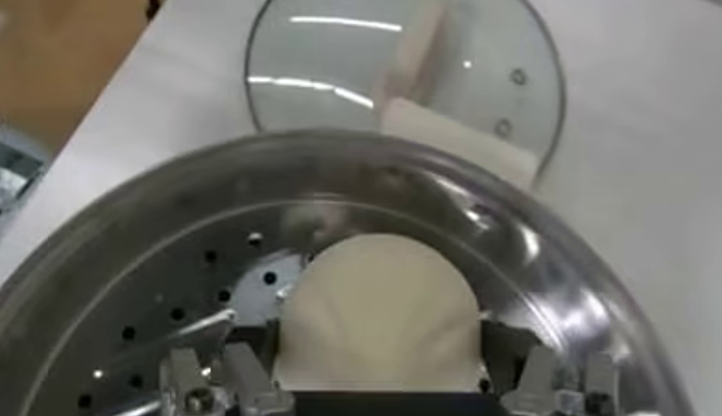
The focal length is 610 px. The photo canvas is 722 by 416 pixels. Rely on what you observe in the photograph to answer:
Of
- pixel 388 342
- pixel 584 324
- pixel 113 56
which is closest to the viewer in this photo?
pixel 388 342

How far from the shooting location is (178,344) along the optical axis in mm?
298

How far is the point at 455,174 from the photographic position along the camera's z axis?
0.27 metres

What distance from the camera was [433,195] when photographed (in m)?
0.30

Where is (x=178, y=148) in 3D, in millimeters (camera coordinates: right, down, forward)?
(-150, -49, 492)

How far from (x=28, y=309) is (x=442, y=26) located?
1.232ft

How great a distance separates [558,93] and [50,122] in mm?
1129

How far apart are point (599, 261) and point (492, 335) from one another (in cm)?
6.7

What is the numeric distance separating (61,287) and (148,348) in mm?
57

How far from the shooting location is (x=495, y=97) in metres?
0.53

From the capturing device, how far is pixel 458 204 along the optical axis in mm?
294

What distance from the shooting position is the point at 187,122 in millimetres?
499

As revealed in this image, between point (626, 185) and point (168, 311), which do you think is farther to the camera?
point (626, 185)

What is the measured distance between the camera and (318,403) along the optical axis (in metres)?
0.16

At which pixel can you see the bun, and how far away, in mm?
[381,307], 230 mm

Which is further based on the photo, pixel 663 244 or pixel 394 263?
pixel 663 244

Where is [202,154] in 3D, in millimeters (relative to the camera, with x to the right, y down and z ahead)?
(-67, -23, 254)

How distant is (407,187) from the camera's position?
11.86 inches
